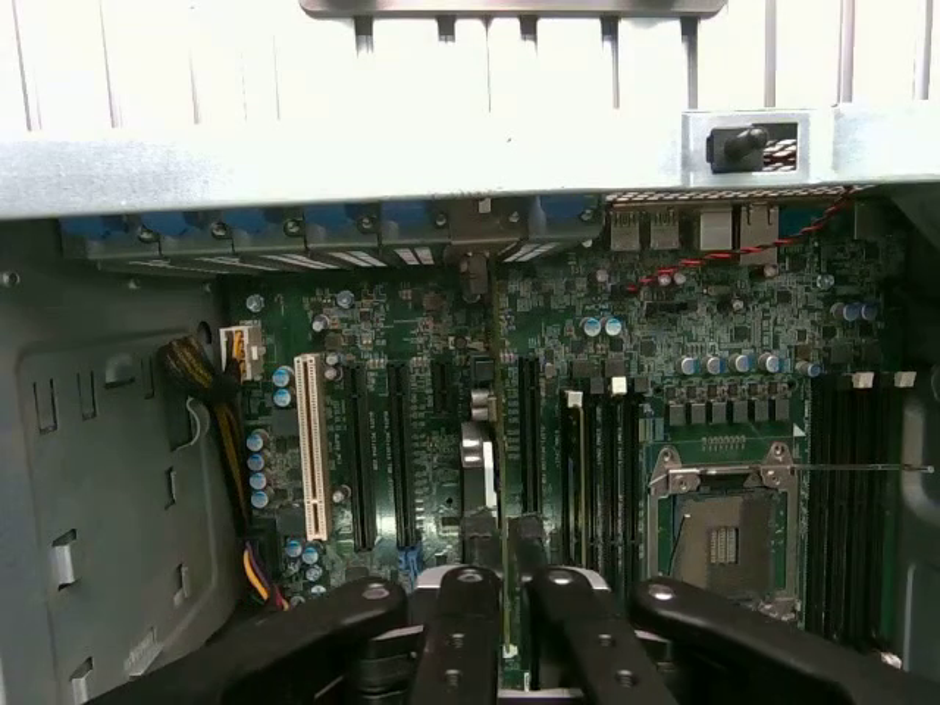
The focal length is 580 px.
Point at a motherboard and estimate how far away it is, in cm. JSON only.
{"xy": [614, 403], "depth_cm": 27.3}
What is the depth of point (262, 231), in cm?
15.9
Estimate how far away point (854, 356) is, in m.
0.281
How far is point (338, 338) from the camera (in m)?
0.272
